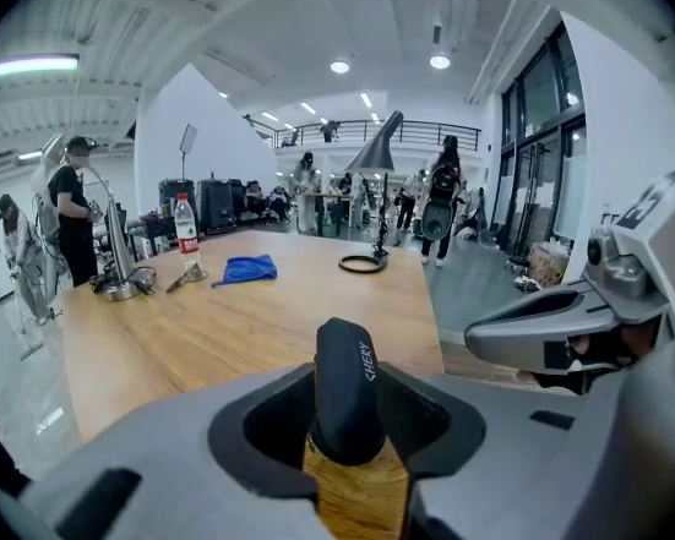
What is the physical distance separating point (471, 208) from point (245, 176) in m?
6.114

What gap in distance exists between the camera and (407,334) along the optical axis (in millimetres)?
290

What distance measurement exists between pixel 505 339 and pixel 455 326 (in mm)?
1358

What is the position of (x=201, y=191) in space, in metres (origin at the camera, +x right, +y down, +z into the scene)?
(-2.612, -1.512, 2.976)

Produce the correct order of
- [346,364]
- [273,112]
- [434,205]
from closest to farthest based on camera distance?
1. [346,364]
2. [434,205]
3. [273,112]

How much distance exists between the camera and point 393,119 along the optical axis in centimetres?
49.7

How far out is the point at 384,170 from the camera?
0.464m

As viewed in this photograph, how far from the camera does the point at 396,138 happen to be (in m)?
4.918

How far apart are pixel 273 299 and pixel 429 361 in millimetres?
312

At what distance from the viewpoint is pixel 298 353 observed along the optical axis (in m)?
0.246

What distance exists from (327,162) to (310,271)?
633.7 cm

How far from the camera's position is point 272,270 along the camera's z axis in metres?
0.493

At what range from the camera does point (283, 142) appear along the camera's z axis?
5.655 metres

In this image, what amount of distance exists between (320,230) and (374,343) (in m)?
3.325

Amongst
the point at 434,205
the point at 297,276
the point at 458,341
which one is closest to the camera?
the point at 297,276

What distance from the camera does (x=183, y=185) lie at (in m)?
2.390

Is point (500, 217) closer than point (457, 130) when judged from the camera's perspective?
Yes

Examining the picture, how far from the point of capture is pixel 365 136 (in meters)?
5.197

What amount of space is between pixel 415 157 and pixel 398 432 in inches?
254.91

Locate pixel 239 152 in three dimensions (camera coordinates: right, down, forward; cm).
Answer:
(-244.6, -293.1, 389.2)

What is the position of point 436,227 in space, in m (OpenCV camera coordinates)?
(1.135, -0.498, 1.943)

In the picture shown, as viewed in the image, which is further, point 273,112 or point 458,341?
point 273,112

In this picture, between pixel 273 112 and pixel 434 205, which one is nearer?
pixel 434 205
